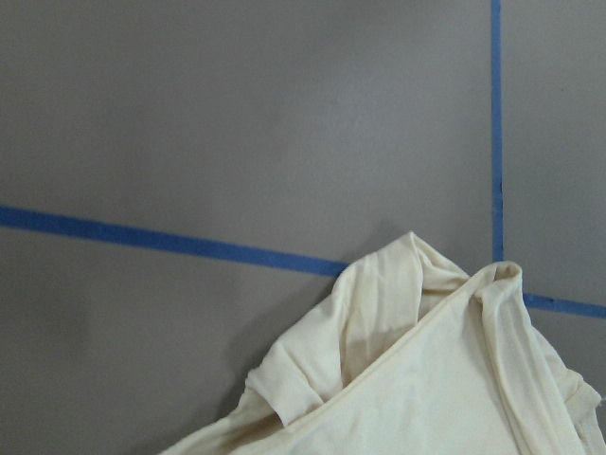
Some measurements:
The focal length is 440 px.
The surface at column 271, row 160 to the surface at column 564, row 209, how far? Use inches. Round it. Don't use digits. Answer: Nine inches.
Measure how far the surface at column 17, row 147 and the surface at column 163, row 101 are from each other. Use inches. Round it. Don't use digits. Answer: Three inches.
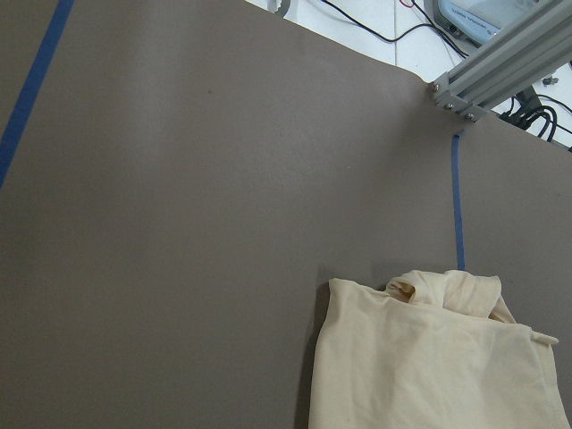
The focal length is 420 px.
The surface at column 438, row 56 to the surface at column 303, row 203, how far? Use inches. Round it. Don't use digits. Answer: Nineteen inches.
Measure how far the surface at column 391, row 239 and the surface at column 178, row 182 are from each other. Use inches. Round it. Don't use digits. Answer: Eight inches.
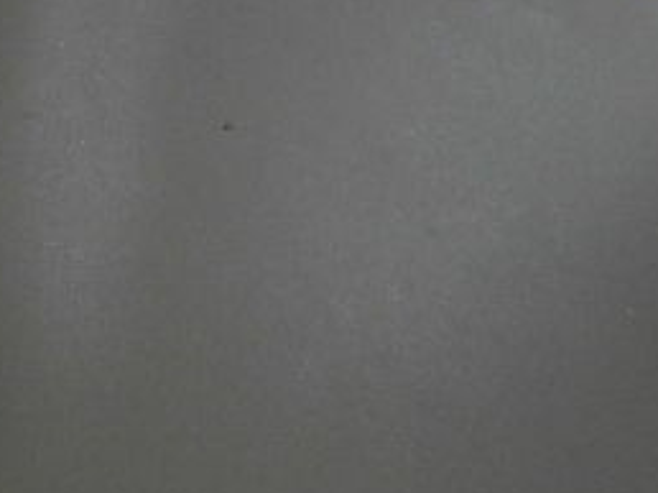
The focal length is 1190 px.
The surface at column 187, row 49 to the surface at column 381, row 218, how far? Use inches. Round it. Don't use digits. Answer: Three inches.
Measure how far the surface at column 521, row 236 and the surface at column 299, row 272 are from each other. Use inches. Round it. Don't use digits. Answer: Three inches.
